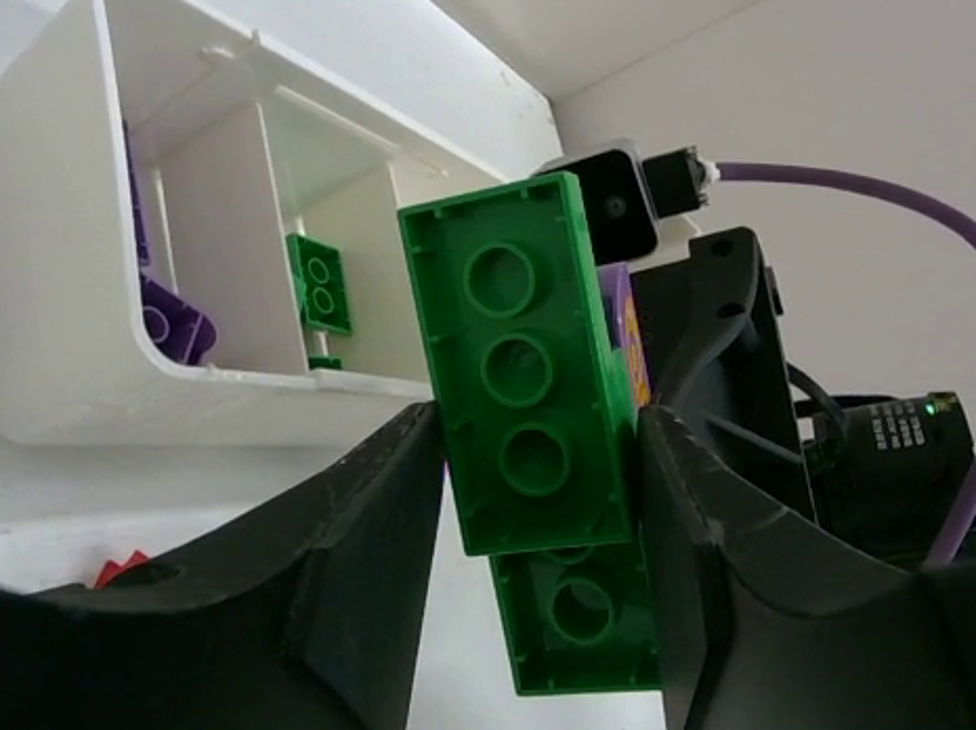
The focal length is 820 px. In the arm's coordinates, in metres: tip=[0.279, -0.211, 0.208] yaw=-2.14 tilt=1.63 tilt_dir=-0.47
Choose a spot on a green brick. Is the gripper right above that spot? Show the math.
Green brick: at (529, 382)
Spot straight below the gripper: (551, 422)
Gap right in the picture ≈ -0.009 m
Gap up in the picture ≈ 0.003 m
Picture right, in the arm's axes = (cos(yaw), sin(yaw)) = (cos(-2.14), sin(-2.14)) = (-0.539, -0.842)
Picture up, in the arm's axes = (-sin(yaw), cos(yaw)) = (0.842, -0.539)
Move = gap right * picture right + gap up * picture up = -0.009 * (-0.539, -0.842) + 0.003 * (0.842, -0.539) = (0.007, 0.006) m
Goal = tip + move = (0.279, -0.211) + (0.007, 0.006) = (0.286, -0.205) m
Length of the move = sqrt(0.007^2 + 0.006^2) = 0.009 m
Lined up (within 0.02 m)? 0.009 < 0.02, so yes
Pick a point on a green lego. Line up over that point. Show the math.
Green lego: at (315, 263)
Spot straight below the gripper: (551, 422)
Gap right in the picture ≈ 0.055 m (measured in the arm's xy plane; from this camera angle, the point appears left of the landing spot)
Gap up in the picture ≈ 0.215 m
Picture right, in the arm's axes = (cos(yaw), sin(yaw)) = (cos(-2.14), sin(-2.14)) = (-0.539, -0.842)
Picture up, in the arm's axes = (-sin(yaw), cos(yaw)) = (0.842, -0.539)
Move = gap right * picture right + gap up * picture up = 0.055 * (-0.539, -0.842) + 0.215 * (0.842, -0.539) = (0.151, -0.162) m
Goal = tip + move = (0.279, -0.211) + (0.151, -0.162) = (0.430, -0.373) m
Length of the move = sqrt(0.151^2 + (-0.162)^2) = 0.221 m
Lined up already (within 0.02 m)? 0.221 >= 0.02, so no
